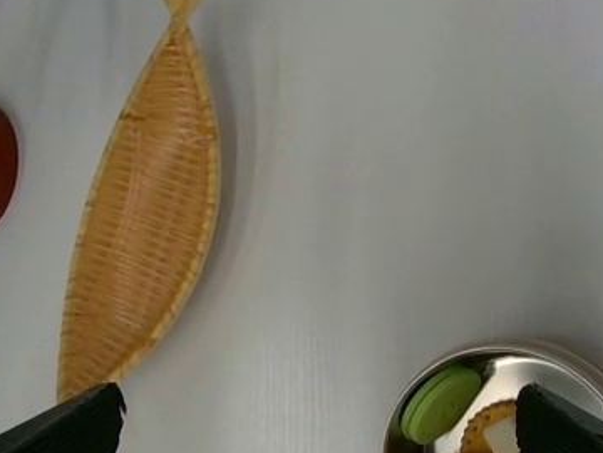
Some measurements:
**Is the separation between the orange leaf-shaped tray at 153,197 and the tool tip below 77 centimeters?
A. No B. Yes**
B

